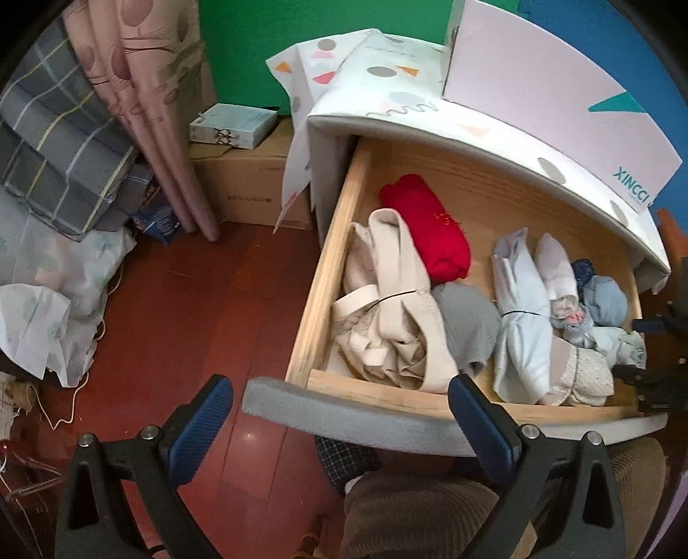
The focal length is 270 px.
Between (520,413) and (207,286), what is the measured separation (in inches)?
27.44

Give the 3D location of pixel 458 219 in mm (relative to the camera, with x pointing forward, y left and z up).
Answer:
(306, -150, 98)

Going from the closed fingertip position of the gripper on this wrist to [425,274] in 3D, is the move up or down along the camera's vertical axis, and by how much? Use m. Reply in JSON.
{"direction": "up", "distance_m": 0.053}

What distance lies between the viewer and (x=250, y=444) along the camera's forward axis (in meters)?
0.502

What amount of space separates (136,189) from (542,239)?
0.806 m

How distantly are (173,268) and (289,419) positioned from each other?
72.0cm

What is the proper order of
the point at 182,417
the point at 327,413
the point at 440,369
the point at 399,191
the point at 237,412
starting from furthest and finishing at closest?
the point at 237,412 > the point at 399,191 > the point at 440,369 > the point at 327,413 > the point at 182,417

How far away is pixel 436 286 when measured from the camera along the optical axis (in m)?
0.234

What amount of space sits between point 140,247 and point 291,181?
735 mm

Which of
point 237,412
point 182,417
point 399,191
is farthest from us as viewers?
point 237,412

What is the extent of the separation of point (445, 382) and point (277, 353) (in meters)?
0.468

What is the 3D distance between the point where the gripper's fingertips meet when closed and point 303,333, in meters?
0.053

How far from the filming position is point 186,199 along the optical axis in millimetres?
495

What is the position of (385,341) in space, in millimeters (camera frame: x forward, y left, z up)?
(190, -33, -34)

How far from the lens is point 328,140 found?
0.647 ft

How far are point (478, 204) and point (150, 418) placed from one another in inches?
32.71

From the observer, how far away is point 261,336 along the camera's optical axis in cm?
59.0

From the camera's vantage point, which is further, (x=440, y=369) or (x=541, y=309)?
(x=541, y=309)

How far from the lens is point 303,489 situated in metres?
0.464

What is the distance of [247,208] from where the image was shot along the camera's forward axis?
0.627 meters

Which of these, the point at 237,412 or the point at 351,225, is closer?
the point at 351,225

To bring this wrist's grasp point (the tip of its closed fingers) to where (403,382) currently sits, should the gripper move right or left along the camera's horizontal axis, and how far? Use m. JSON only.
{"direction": "right", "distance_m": 0.049}

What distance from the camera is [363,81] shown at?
0.195 m

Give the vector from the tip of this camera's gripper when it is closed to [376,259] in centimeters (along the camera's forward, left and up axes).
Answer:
(7.0, -2.8, 6.3)

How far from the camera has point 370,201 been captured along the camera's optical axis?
0.309 metres

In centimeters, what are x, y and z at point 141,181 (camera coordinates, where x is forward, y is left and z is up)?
(45.9, 48.1, 27.5)
